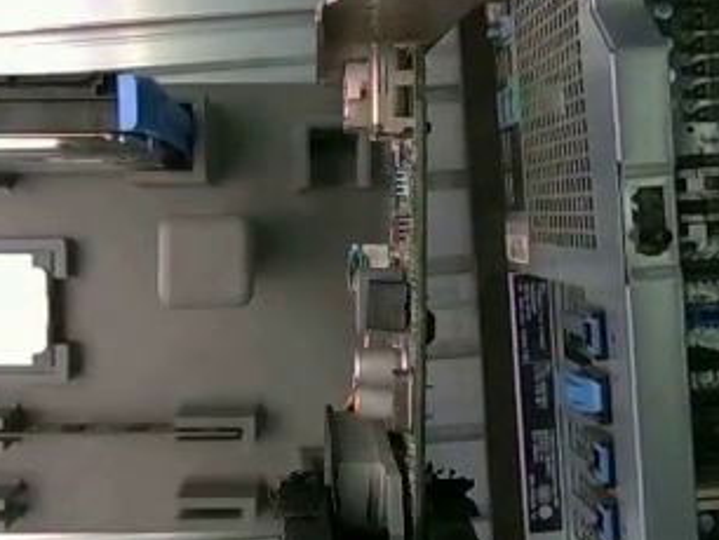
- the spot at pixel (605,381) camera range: 11.6 inches.
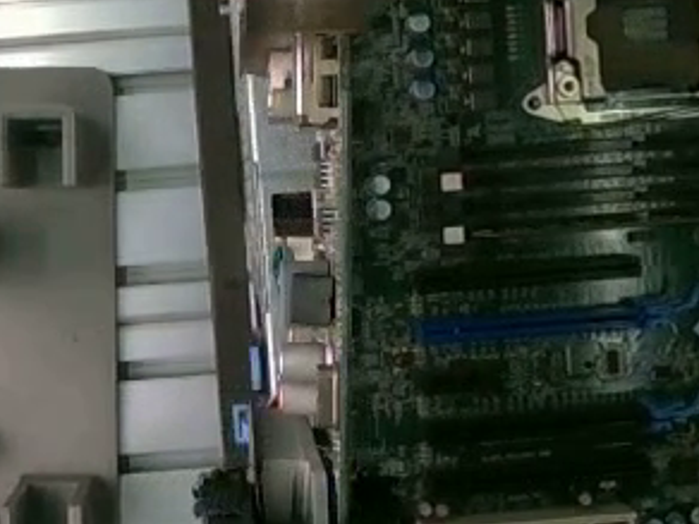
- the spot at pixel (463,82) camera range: 14.9 inches.
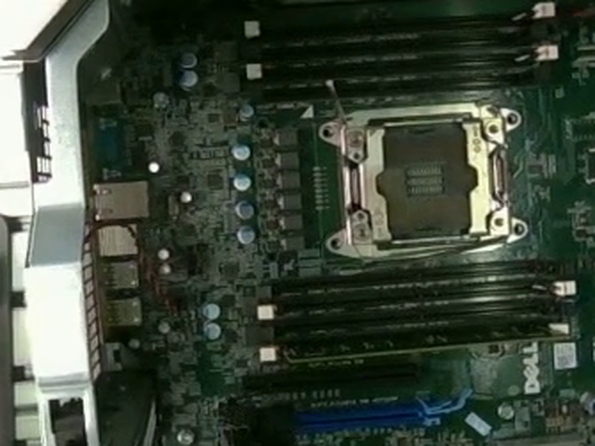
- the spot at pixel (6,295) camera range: 13.7 inches.
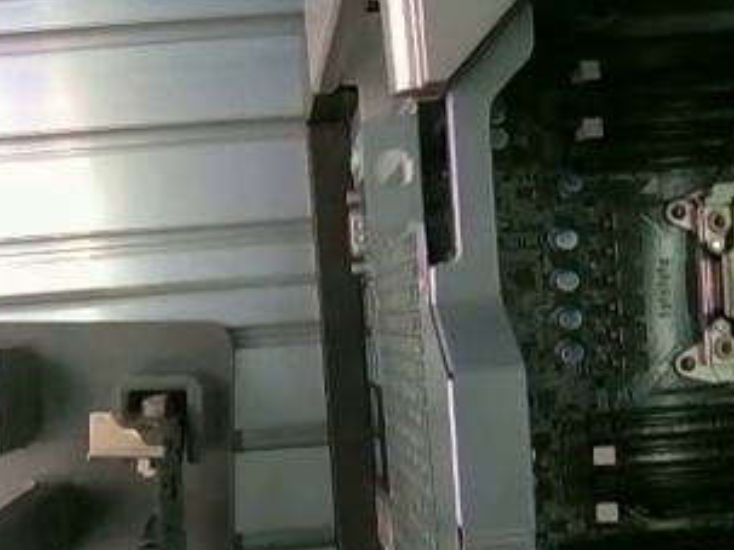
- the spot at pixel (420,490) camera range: 9.9 inches.
